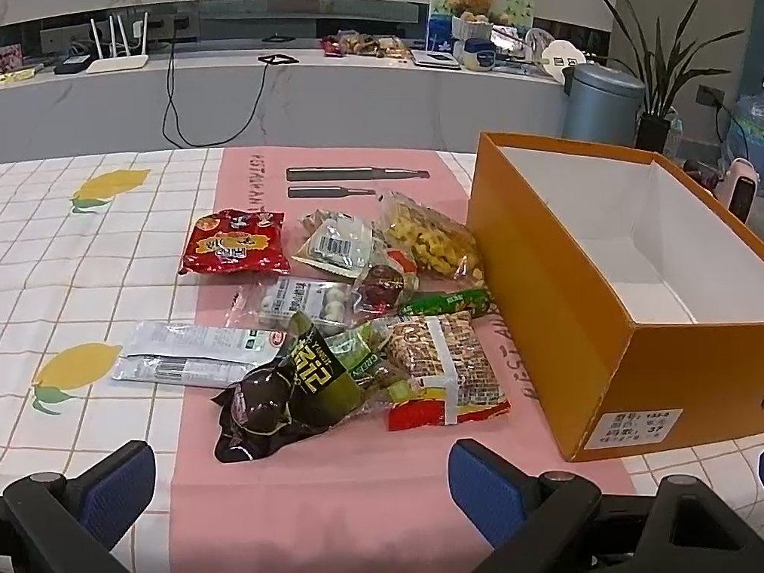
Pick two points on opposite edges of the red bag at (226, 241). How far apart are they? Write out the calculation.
True size ≈ 8.2 cm
Opposite edges: (187, 241), (281, 241)
Size in pixels = 281 − 187 = 94 px
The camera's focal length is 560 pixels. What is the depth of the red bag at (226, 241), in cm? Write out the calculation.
Distance from the camera = focal length × true size / size in pixels = 560 × 8.2 / 94 = 48.9 cm
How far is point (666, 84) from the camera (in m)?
1.578
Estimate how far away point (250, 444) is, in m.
0.330
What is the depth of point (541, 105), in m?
1.593
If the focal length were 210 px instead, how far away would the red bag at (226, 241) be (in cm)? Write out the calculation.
Distance from the camera = focal length × true size / size in pixels = 210 × 8.2 / 94 = 18.3 cm
